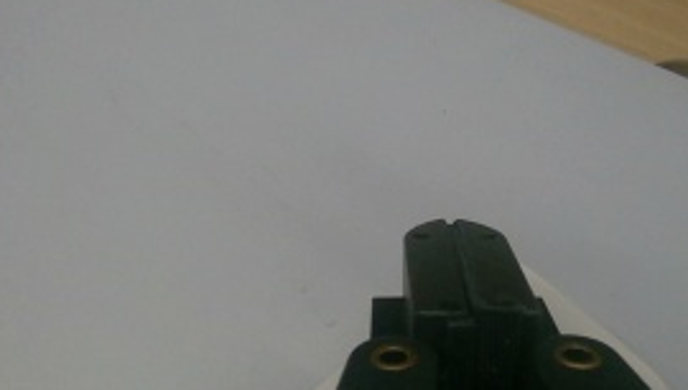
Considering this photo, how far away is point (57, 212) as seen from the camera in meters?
0.20

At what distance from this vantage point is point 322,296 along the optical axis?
174 millimetres

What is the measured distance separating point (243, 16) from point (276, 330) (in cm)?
14.9

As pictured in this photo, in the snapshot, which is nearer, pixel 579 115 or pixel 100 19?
pixel 579 115

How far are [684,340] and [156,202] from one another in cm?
17.7

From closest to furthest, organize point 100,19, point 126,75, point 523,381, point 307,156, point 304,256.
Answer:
point 523,381
point 304,256
point 307,156
point 126,75
point 100,19

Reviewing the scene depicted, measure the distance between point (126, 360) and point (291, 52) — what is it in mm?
137

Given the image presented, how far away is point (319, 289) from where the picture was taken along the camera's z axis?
0.576ft

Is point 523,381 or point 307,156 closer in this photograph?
point 523,381

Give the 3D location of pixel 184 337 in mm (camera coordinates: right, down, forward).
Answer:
(-48, 43, 170)

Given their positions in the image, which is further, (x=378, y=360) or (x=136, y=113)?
(x=136, y=113)

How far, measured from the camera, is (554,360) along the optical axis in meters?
0.07

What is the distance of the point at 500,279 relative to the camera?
0.08m

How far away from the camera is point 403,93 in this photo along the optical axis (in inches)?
8.68

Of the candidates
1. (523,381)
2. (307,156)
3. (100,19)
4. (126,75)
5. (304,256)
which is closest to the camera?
(523,381)

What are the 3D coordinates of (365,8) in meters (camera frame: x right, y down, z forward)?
(0.010, -0.082, 0.252)

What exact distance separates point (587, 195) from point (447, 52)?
0.279ft

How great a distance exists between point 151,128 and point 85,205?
38 millimetres

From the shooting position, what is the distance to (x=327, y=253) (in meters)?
0.18

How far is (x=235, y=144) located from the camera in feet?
0.70

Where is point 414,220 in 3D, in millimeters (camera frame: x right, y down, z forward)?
(24, 9, 187)

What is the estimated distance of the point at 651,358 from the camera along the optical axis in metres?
0.15

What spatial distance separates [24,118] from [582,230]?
0.699 feet
